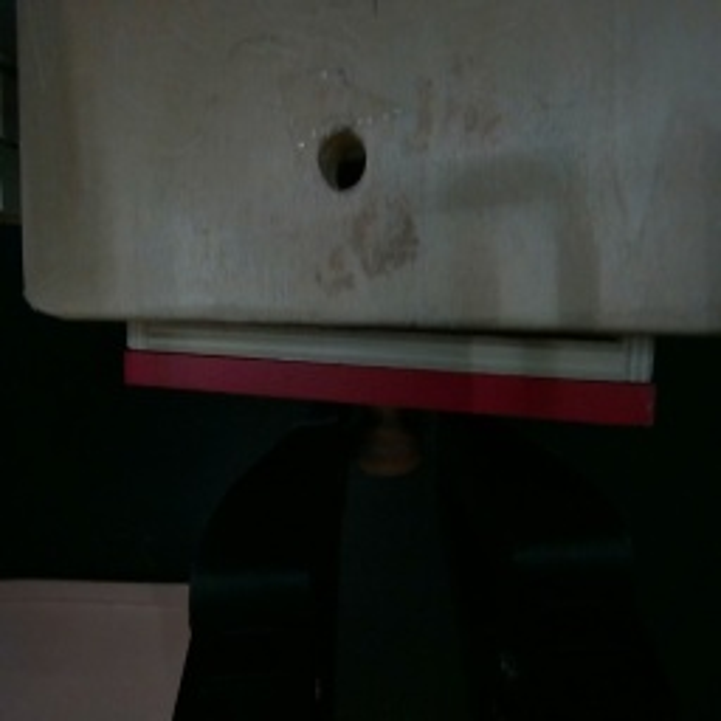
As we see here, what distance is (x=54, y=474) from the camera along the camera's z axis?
0.194 metres

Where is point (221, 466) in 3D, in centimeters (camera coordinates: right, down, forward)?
(-5.6, 3.2, 17.5)

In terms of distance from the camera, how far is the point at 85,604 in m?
0.194

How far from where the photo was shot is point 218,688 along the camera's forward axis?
2.53 inches

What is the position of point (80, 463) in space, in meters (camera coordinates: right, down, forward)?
(-0.123, 0.034, 0.190)

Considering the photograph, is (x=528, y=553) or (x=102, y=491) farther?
(x=102, y=491)

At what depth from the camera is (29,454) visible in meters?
0.197

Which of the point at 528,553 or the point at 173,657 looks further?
the point at 173,657

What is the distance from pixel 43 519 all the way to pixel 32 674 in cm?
5.9

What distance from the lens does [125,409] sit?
0.184 meters

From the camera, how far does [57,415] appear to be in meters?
0.192

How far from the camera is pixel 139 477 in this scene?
0.184 m

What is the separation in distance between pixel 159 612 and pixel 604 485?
0.181 metres

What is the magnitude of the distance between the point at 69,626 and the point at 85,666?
0.050 feet

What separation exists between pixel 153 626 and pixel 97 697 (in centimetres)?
4.3

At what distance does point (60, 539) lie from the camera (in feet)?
0.639

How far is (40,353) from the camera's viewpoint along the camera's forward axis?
0.193 meters

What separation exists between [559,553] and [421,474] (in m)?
0.091

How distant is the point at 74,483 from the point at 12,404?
1.63 inches

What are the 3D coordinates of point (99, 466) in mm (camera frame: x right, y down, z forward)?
(-113, 35, 188)
